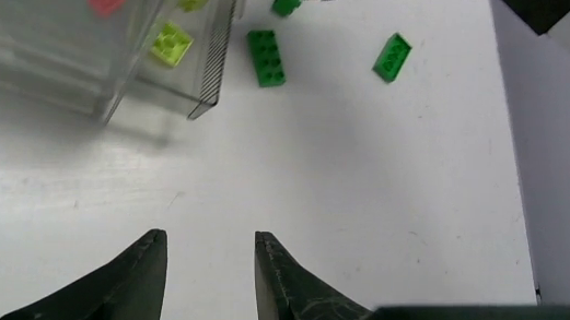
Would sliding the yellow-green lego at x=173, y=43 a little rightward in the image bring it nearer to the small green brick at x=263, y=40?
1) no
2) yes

2

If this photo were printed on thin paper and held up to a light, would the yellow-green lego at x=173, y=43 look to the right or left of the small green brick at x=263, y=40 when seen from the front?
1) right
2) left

2

